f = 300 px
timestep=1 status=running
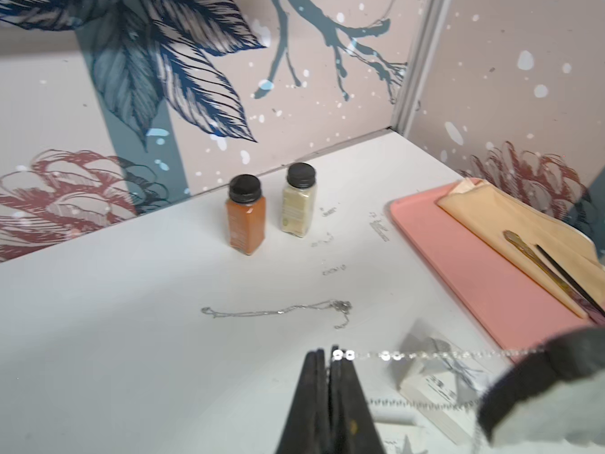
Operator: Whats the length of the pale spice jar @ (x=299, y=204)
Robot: approx. 11.1 cm
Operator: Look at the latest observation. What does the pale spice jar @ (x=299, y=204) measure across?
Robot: approx. 4.8 cm
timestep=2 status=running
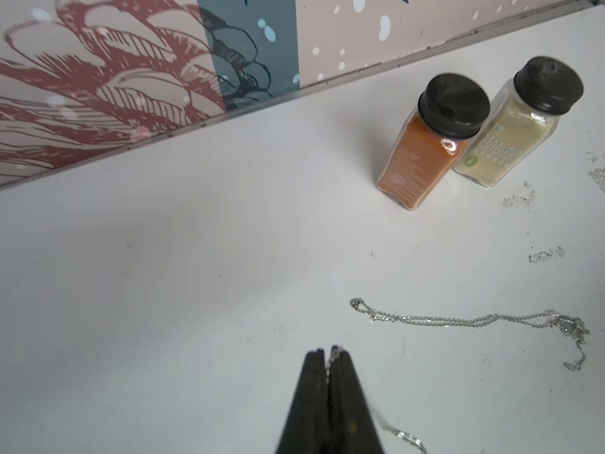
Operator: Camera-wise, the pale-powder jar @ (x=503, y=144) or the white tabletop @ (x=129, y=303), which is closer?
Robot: the white tabletop
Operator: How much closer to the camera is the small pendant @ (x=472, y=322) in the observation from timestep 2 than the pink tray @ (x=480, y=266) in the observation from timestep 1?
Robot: 25.2 cm
